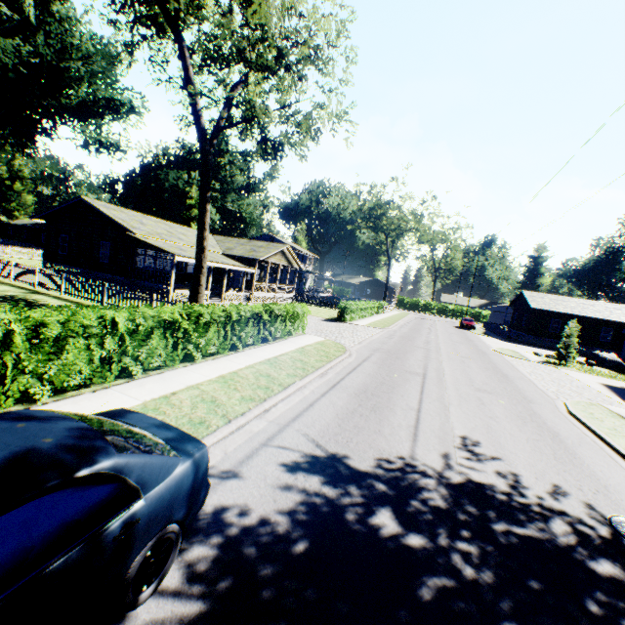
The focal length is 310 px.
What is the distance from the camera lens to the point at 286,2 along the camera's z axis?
56.1 ft

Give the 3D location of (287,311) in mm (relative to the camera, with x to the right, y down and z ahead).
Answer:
(-1277, -75, 16031)

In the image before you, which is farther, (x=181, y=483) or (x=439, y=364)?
(x=439, y=364)

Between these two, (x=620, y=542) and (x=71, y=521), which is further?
(x=620, y=542)

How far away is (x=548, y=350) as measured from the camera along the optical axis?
35031 millimetres

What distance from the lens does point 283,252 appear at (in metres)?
35.9

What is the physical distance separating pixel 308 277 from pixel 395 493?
5958cm

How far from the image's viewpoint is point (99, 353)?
7039 millimetres

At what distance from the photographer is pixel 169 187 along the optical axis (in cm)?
5494

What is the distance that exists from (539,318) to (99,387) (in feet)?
149

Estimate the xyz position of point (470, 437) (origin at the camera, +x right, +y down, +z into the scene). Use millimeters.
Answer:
(4077, 3219, 8078)

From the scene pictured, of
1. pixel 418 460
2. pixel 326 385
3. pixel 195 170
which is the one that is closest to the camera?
pixel 418 460

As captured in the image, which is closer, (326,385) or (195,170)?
(326,385)

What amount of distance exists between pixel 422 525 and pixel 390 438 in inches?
103

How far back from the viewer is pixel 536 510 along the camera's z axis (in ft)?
18.0

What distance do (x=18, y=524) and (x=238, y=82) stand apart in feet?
62.8

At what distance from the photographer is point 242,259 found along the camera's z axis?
116 feet

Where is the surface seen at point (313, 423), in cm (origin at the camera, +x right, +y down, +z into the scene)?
(3, 262, 738)

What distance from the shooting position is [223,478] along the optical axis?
496 cm

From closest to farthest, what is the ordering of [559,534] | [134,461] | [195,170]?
[134,461] → [559,534] → [195,170]

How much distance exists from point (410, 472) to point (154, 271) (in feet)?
73.4

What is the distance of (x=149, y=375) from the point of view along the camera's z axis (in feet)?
27.3

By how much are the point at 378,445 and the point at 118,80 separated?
2225 inches
